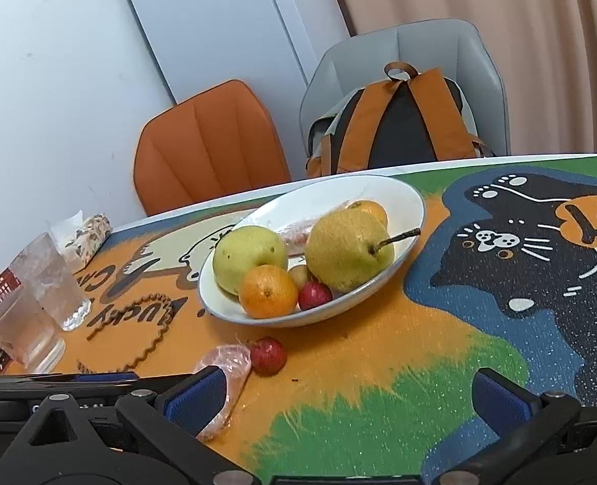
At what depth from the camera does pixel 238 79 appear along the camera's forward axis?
1121 millimetres

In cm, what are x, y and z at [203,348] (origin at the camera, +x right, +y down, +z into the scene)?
(-8.5, 9.1, 32.0)

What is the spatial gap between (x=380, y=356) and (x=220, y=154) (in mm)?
1017

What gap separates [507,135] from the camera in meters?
0.626

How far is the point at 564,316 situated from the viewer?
0.199 meters

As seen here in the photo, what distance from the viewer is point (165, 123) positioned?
1.148 m

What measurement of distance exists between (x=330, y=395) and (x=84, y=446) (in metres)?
0.190

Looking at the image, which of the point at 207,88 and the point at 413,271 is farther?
the point at 207,88

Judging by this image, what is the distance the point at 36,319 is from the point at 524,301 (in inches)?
20.42

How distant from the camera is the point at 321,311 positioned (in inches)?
9.64

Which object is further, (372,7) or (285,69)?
(372,7)

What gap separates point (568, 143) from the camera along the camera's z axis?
1.216 metres

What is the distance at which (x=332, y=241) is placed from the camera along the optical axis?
255mm

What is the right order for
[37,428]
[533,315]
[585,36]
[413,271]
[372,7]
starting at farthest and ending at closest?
[372,7], [585,36], [413,271], [533,315], [37,428]

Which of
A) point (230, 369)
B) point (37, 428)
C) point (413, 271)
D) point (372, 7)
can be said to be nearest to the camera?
point (37, 428)

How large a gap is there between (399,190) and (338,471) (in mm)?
243

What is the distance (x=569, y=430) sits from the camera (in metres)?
0.065

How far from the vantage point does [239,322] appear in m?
0.264

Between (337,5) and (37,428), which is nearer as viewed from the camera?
(37,428)

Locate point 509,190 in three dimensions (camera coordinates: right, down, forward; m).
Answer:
(0.207, -0.056, 0.339)

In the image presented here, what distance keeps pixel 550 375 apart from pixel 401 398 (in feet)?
0.295

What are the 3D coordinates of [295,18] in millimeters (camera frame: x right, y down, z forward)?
(-27, -635, 956)

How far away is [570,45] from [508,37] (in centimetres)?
24.3
